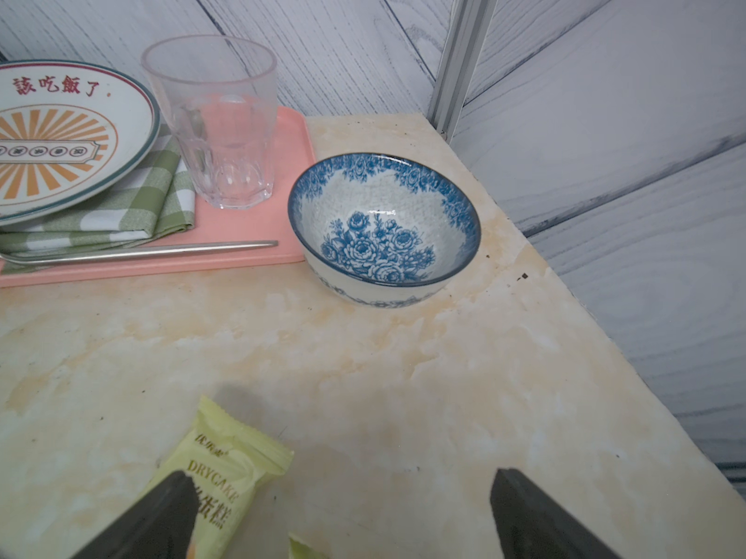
Check whether the pale yellow packet @ (224, 464) sits less than 20 centimetres away from the jaw tips. -> yes
Check whether the plate @ (17, 140) sits less than 50 centimetres away from the jaw tips. -> yes
Check whether the blue-flowered bowl @ (384, 228) sits less than 36 centimetres away from the jaw tips. -> yes
Check whether the pink tray @ (288, 145) sits less than 60 centimetres away from the jaw tips. -> yes
